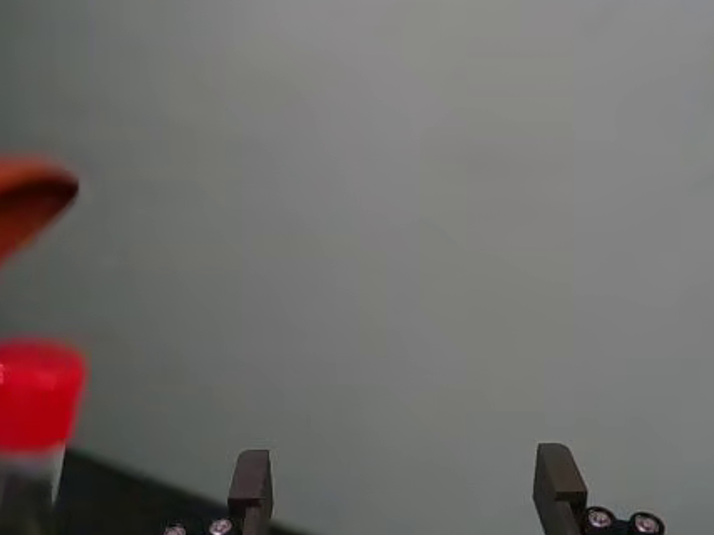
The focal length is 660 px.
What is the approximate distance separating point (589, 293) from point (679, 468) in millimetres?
213

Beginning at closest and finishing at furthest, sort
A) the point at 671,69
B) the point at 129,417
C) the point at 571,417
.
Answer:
the point at 671,69 < the point at 571,417 < the point at 129,417

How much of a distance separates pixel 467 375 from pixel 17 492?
57.3cm

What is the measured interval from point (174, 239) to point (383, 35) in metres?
0.32

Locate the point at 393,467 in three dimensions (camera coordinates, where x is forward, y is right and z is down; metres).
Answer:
(0.751, 0.041, 0.223)

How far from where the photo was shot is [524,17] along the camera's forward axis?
0.64 meters

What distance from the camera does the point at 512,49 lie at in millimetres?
651

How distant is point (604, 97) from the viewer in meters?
0.65

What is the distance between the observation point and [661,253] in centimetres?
66.8

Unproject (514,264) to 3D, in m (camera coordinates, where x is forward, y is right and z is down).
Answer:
(0.691, 0.165, -0.003)

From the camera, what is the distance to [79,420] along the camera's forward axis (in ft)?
2.58

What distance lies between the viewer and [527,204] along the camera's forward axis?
67.8 centimetres

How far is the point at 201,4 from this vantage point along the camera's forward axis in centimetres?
68.2

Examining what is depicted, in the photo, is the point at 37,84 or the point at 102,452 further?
the point at 102,452

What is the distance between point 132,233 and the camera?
73.6 centimetres

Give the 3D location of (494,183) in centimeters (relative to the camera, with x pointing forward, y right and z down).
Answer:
(67.8, 14.2, -8.8)

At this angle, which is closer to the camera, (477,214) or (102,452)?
(477,214)

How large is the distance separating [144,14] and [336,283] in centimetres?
35.7

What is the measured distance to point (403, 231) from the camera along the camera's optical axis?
700 mm

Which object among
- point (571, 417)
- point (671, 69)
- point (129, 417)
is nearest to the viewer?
point (671, 69)

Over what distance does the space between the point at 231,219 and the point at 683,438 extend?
0.53 meters

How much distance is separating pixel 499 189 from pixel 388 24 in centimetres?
20.5

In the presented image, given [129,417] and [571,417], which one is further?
[129,417]
